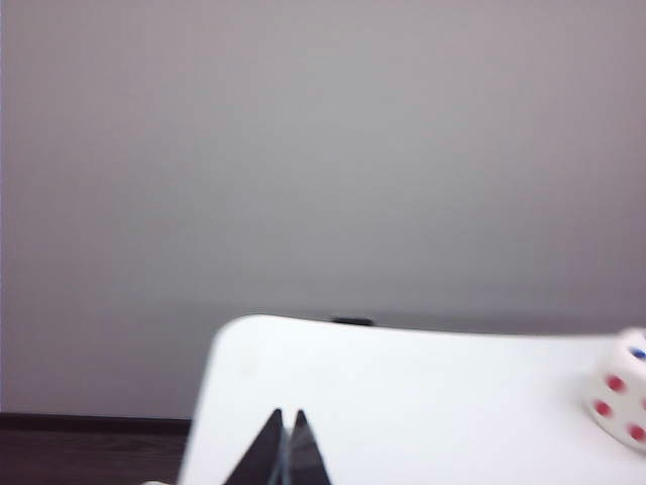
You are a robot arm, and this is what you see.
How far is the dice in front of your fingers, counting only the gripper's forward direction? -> Approximately 9.5 inches
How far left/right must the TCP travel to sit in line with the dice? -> Right by 10.5 inches
